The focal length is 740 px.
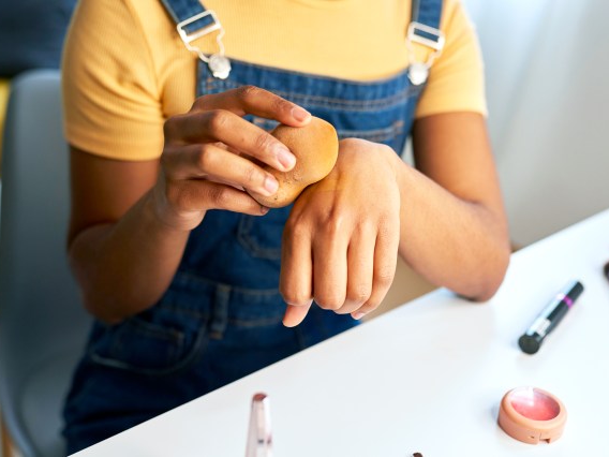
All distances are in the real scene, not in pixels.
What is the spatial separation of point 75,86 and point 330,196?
0.31 metres

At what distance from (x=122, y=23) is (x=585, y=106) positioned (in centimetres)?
113

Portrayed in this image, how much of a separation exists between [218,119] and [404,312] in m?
0.25

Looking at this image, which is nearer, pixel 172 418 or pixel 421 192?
pixel 172 418

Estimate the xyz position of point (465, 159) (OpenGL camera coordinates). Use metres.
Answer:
(0.15, 0.07, -0.71)

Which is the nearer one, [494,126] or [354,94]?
[354,94]

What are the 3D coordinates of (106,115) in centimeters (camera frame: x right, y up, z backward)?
(-17, 10, -64)

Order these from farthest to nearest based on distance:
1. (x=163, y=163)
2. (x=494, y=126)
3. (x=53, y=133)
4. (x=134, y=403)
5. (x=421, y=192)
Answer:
1. (x=494, y=126)
2. (x=53, y=133)
3. (x=134, y=403)
4. (x=421, y=192)
5. (x=163, y=163)

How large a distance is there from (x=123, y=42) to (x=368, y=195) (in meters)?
0.29

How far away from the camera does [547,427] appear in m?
0.46

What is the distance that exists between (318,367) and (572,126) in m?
1.19

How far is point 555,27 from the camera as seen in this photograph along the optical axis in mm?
1502

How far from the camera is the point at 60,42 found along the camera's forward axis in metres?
2.03

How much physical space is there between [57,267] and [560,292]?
58cm

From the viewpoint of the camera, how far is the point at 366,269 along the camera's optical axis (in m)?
0.44

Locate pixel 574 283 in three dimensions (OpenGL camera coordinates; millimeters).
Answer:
(226, -46, -620)

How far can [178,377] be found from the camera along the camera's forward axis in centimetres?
69

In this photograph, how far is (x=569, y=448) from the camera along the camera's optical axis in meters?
0.46

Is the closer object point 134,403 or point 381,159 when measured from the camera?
point 381,159

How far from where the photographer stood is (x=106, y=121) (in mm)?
644

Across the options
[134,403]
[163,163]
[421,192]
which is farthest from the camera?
[134,403]

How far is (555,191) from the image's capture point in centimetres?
158

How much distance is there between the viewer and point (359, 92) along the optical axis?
0.70m
